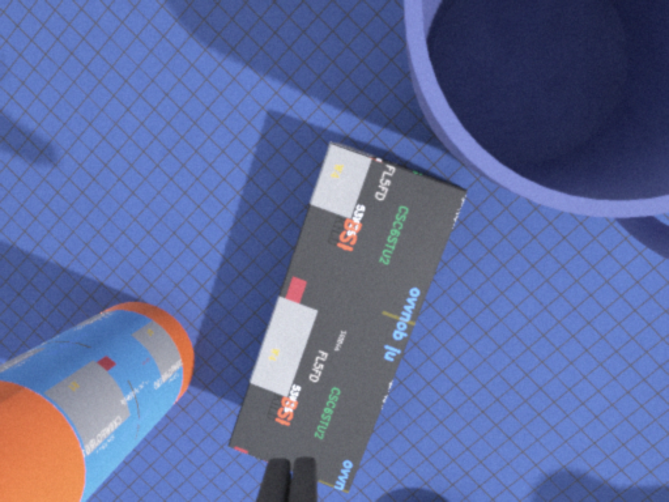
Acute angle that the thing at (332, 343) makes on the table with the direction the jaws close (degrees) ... 69 deg
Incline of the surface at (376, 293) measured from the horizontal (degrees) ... 0 deg
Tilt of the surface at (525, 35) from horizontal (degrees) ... 0 deg
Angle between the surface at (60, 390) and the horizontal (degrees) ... 90 deg
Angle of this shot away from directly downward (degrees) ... 12 deg
